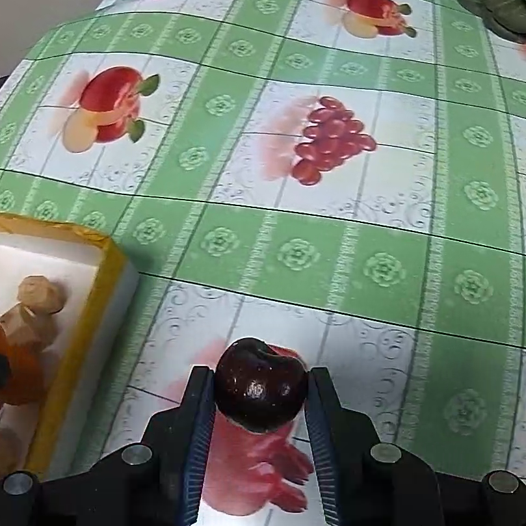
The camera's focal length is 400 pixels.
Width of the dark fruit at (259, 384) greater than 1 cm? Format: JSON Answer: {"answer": true}
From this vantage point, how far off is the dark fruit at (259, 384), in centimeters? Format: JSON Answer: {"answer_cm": 10.9}
